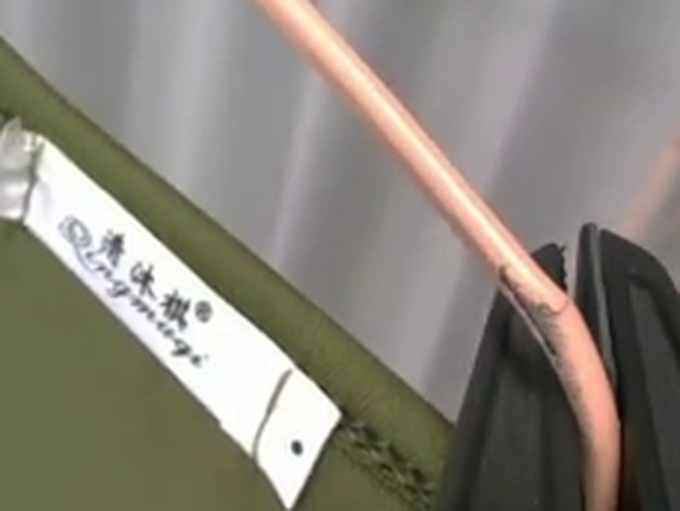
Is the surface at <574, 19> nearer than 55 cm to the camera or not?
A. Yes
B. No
B.
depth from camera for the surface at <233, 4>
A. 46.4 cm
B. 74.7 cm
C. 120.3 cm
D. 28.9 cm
C.
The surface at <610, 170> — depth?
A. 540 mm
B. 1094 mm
B.
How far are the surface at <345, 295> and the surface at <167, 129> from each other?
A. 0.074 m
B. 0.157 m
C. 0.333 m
C.
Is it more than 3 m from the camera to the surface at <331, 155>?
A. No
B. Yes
A.
